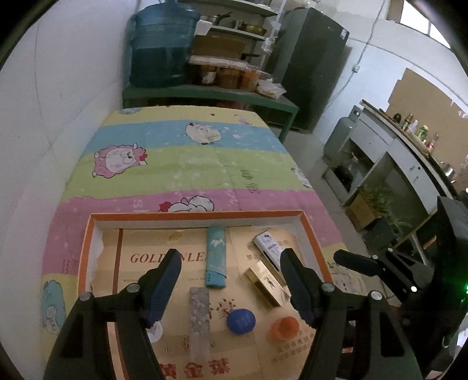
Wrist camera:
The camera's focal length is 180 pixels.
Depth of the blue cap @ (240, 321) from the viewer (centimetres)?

Its depth is about 15.8 centimetres.

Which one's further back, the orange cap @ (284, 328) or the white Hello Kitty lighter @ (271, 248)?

The white Hello Kitty lighter is deeper.

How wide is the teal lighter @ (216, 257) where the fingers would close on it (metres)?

0.023 metres or so.

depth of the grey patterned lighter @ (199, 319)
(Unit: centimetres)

Somewhere near 14.6 centimetres.

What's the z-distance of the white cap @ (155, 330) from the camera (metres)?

0.137 metres from the camera.

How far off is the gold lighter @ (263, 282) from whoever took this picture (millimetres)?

188 millimetres.

